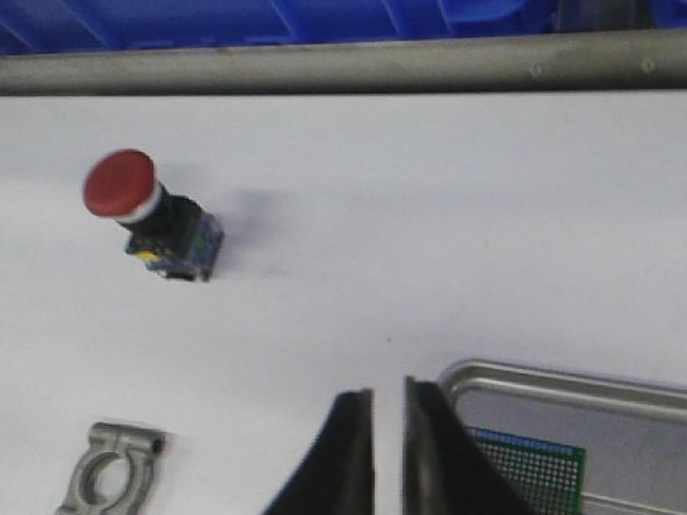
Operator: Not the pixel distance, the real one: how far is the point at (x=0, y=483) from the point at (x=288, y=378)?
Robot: 15.5 centimeters.
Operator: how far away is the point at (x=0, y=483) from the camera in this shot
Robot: 37.0 centimeters.
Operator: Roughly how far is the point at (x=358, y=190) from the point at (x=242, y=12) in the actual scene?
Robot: 11.7 centimeters.
